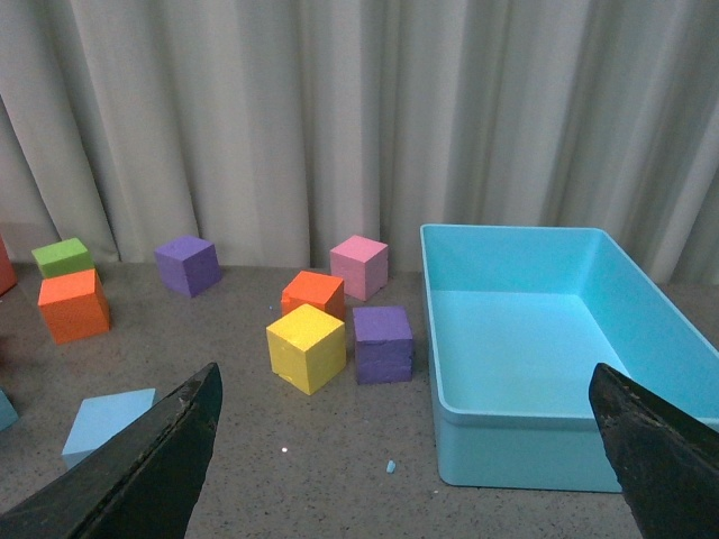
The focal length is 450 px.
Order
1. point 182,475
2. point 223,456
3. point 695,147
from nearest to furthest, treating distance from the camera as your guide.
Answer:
point 182,475
point 223,456
point 695,147

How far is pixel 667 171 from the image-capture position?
0.641m

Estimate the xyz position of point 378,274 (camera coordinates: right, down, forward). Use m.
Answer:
(0.025, -0.001, 0.638)

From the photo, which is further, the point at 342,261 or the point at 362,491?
the point at 342,261

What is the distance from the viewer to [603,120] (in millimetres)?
624

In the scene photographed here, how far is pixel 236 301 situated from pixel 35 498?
575mm

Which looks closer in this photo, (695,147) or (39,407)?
(39,407)

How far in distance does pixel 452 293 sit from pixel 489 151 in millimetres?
220

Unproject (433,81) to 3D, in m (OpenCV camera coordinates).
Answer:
(0.096, -0.256, 0.588)

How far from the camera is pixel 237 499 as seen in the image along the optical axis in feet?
1.212

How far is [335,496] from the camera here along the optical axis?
0.370 m

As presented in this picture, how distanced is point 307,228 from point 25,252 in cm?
46.3

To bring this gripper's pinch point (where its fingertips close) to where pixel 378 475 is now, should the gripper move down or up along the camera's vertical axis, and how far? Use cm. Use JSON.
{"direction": "down", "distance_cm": 15.2}

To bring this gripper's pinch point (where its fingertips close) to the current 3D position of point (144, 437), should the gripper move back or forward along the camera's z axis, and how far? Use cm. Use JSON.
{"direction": "back", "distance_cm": 2.6}

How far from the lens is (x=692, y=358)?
1.290 feet

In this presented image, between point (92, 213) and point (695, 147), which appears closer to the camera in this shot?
point (695, 147)

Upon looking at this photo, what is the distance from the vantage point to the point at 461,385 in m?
0.479

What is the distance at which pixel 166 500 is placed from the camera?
0.255 ft

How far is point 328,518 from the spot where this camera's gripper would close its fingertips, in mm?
309

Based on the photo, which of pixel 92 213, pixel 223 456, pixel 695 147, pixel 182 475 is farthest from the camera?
pixel 92 213

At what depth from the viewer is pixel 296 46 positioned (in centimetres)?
57.3

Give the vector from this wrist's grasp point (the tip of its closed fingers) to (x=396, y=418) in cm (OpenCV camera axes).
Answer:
(2.7, 11.9, 34.1)

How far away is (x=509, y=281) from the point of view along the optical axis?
2.069 ft

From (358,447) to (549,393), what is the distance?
0.211m

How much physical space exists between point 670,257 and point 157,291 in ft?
2.519

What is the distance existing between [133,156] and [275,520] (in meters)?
0.507

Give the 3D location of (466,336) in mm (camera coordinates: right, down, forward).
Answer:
(131, 75, 551)
